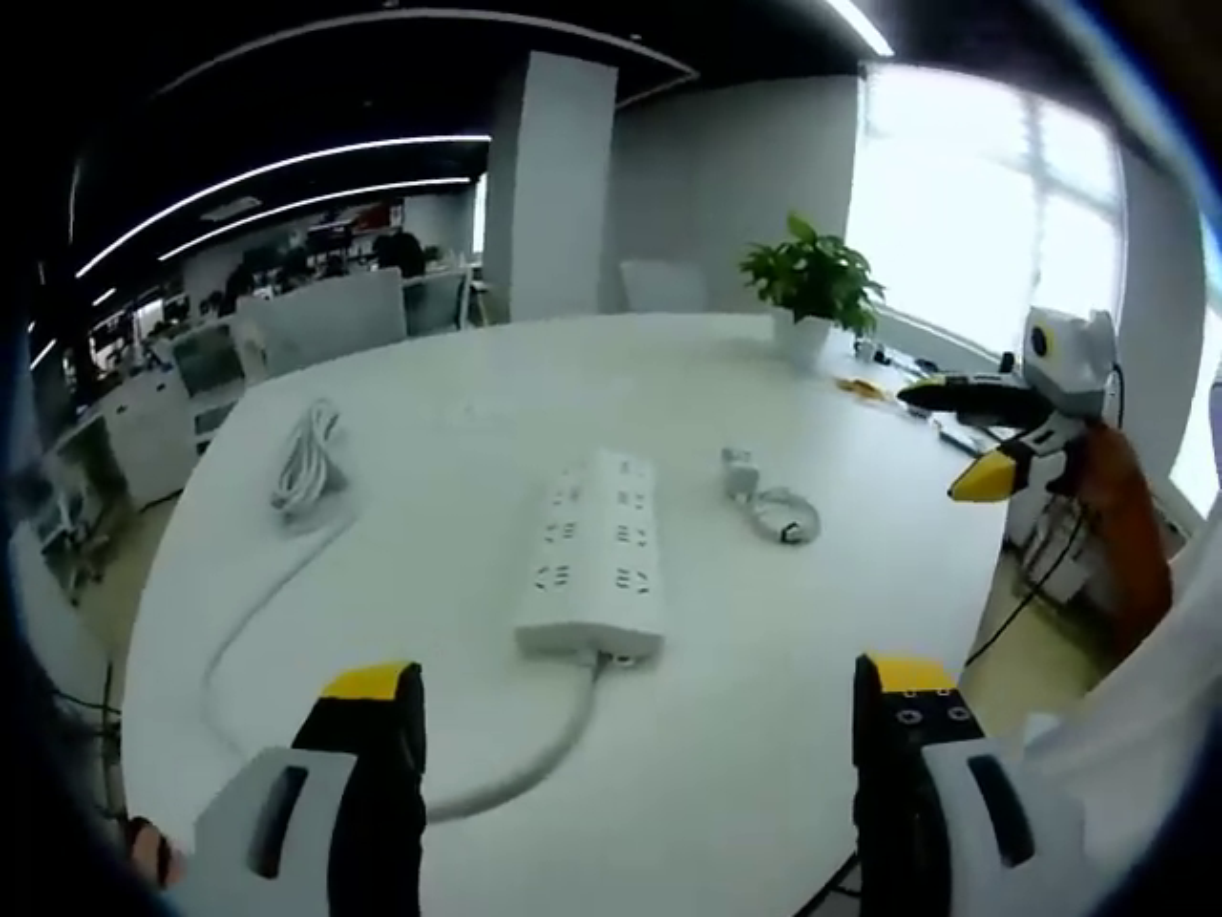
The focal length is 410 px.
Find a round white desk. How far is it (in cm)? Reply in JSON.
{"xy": [802, 650], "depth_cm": 24.1}
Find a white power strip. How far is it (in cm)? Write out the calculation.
Pixel: (594, 558)
Edge pixels: (535, 550), (659, 562)
Size in pixels = √((659 - 535)² + (562 - 550)²) = 125 px
Physical size ≈ 8.8 cm
Distance from the camera = focal length × physical size / size in pixels = 410 × 8.8 / 125 = 28.9 cm
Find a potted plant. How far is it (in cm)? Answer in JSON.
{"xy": [814, 283], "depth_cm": 75.2}
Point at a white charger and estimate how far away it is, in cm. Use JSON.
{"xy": [739, 469], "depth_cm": 37.6}
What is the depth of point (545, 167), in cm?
197.1
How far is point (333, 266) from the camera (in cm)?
316.3
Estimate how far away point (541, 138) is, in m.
1.843
